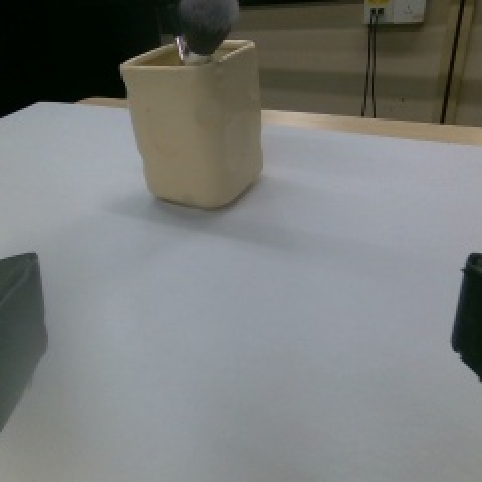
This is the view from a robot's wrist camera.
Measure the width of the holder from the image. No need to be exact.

4 inches

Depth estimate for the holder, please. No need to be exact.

11 inches

